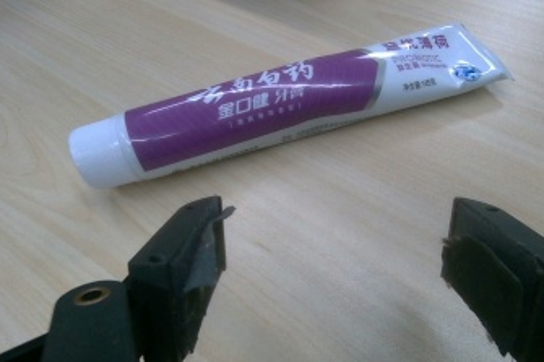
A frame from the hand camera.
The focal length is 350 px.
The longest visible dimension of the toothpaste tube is 190 mm.
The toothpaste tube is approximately 31 mm in width.
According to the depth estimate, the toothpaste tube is 148 mm from the camera.
